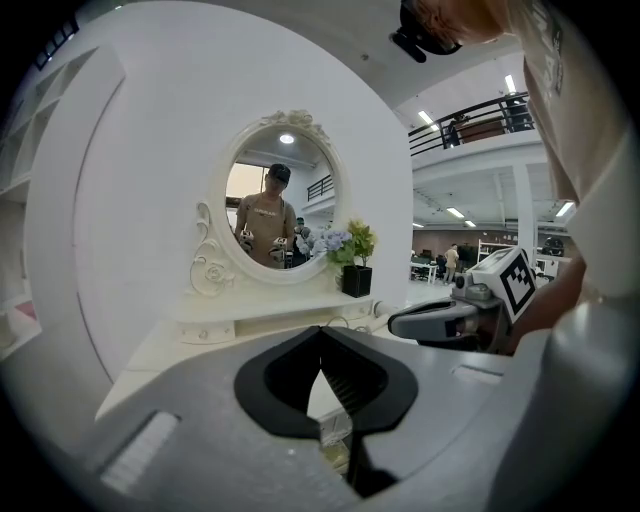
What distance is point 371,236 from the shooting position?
61.4 cm

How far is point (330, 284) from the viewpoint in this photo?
66.2cm

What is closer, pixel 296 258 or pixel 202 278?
pixel 202 278

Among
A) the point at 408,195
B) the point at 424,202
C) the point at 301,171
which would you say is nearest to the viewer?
the point at 301,171

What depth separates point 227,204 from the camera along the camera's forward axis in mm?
455

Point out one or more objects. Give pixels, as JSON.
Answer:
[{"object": "oval mirror", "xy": [282, 205]}]

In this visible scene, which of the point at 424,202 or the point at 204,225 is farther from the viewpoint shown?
the point at 424,202

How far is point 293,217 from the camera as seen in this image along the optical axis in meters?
0.598

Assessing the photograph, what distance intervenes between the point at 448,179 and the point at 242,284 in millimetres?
3787

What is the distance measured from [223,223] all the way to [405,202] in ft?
3.539

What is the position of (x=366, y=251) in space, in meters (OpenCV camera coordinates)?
(0.198, -0.007, 0.635)

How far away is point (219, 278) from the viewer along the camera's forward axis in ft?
1.459

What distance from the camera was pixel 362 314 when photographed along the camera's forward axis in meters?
0.604

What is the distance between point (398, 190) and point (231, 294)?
1085 millimetres

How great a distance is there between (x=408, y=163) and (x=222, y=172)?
123.4cm

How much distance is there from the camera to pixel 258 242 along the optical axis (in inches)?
20.86

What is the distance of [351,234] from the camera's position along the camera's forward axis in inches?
23.16

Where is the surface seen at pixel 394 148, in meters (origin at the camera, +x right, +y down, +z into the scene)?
(0.517, -0.735, 0.869)
